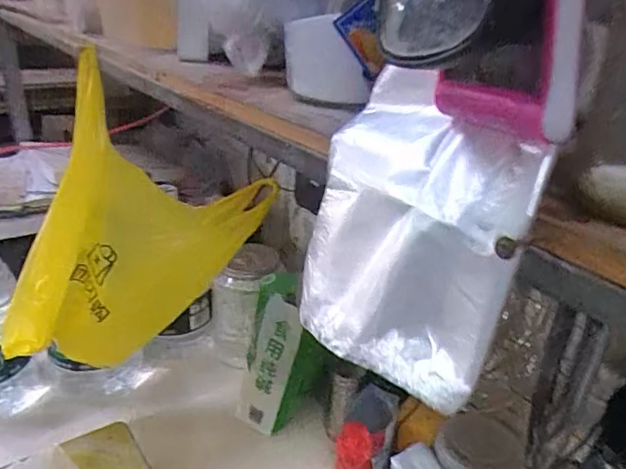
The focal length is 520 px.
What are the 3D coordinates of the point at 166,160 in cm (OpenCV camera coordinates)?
(-37.0, -18.5, 129.9)

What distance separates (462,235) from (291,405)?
0.755m

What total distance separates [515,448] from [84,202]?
0.695 metres

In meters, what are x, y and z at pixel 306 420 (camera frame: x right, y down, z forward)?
(-0.012, 0.335, 0.930)

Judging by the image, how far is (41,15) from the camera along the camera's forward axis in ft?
2.735

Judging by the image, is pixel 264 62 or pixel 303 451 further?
pixel 303 451

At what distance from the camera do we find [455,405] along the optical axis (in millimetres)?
249

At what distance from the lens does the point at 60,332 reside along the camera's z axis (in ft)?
2.768

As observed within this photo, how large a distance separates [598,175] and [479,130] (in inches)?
2.23

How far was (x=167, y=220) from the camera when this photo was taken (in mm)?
744

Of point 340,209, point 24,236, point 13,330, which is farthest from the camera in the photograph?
point 24,236

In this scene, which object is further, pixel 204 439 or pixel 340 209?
pixel 204 439

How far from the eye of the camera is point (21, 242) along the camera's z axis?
1.056 meters

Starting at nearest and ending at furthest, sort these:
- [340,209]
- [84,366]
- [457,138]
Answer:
[457,138] → [340,209] → [84,366]

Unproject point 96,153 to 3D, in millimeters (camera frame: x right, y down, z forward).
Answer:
(-282, -106, 671)

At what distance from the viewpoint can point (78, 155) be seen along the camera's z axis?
0.678 metres

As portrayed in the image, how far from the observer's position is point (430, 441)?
2.577 feet

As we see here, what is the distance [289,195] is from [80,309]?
471 millimetres

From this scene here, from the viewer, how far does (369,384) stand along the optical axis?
0.866 meters

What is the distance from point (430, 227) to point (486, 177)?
35 mm

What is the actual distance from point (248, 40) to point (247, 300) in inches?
25.06

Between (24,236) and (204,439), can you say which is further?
(24,236)

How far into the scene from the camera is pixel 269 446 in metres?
0.901
